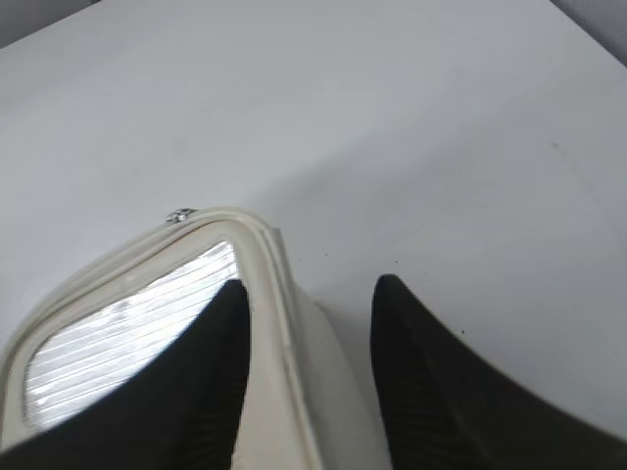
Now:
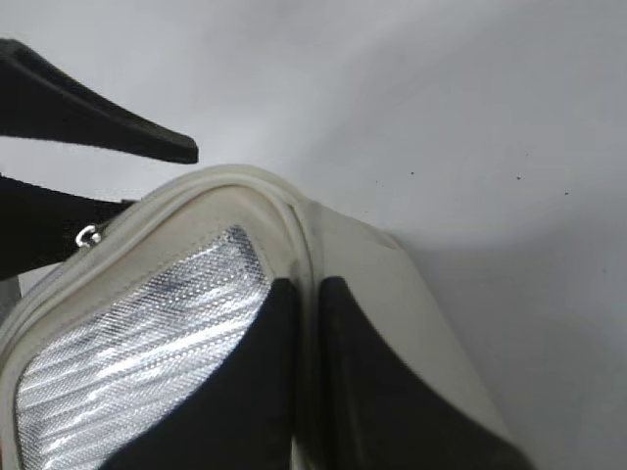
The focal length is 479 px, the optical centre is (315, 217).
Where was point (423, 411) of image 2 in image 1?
on the gripper
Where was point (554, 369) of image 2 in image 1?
hidden
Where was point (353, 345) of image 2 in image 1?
on the gripper
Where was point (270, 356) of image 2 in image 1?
on the gripper
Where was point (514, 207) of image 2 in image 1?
hidden
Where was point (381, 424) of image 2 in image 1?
on the gripper
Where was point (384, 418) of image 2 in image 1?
on the gripper
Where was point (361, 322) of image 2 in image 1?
on the gripper
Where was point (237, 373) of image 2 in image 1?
on the gripper
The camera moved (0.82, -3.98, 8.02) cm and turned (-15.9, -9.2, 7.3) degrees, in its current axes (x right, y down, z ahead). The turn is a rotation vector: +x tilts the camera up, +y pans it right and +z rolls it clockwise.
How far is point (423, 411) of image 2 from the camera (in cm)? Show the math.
In image 1: it moves with the camera, so can't triangulate
Depth ≈ 6.7 cm
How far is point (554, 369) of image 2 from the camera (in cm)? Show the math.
In image 1: hidden, so can't triangulate
Depth ≈ 20.8 cm
